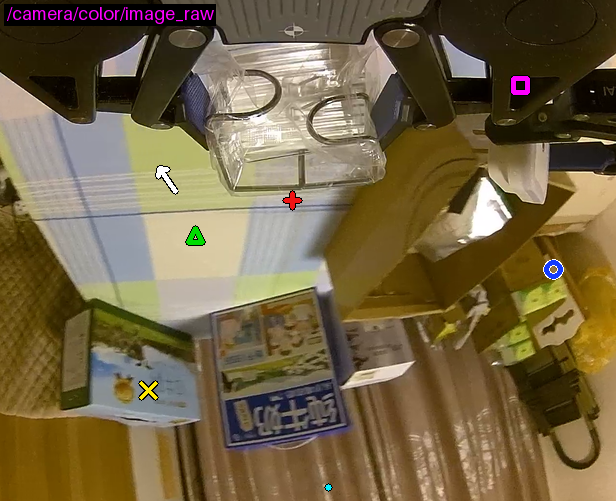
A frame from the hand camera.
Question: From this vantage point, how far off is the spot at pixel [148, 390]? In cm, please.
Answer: Around 60.6 cm

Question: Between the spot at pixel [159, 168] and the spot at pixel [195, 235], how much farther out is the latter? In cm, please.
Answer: Around 11.9 cm

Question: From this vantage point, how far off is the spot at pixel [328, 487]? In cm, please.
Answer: Around 136.5 cm

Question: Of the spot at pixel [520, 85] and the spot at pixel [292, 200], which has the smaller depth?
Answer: The spot at pixel [520, 85]

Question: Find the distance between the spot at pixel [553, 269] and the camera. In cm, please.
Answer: Around 133.4 cm

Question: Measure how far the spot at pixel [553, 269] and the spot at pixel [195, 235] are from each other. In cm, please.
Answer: Around 149.8 cm

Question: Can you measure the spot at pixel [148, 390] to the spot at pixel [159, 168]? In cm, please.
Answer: Around 44.1 cm

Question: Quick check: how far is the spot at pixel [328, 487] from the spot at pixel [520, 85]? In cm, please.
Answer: Around 169.4 cm

